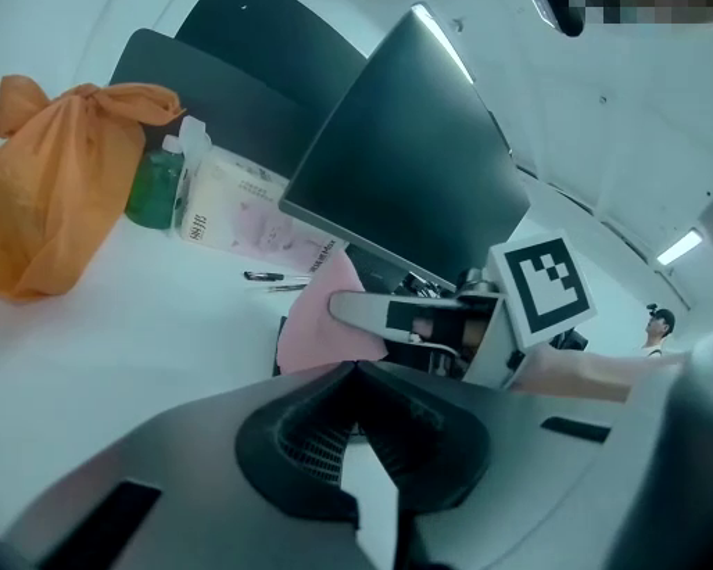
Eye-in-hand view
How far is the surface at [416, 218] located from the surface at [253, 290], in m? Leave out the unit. 0.279
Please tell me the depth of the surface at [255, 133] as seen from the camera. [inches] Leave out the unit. 10.4
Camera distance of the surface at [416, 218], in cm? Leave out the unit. 33.3
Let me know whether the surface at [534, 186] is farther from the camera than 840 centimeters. no
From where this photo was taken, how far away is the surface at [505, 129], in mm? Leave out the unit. 2797
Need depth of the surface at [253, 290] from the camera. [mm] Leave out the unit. 274
